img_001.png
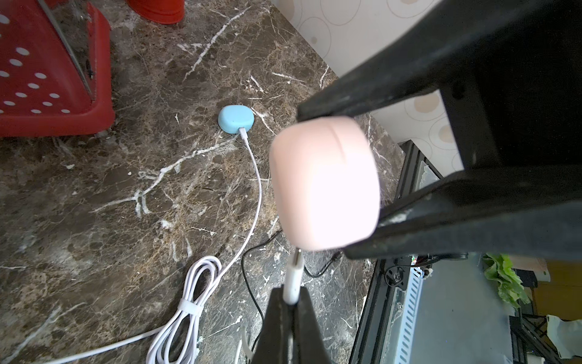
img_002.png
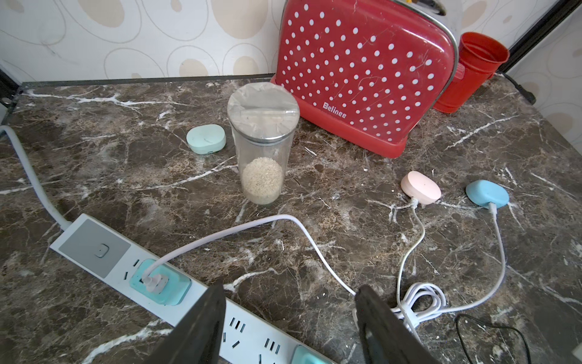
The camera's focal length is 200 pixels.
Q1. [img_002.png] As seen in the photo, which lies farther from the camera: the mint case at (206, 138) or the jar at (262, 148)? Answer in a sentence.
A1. Given the mint case at (206, 138) and the jar at (262, 148), the farther one from the lens is the mint case.

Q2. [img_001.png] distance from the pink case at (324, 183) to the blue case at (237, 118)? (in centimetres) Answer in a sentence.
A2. The real-world distance between the pink case at (324, 183) and the blue case at (237, 118) is approximately 31.1 centimetres.

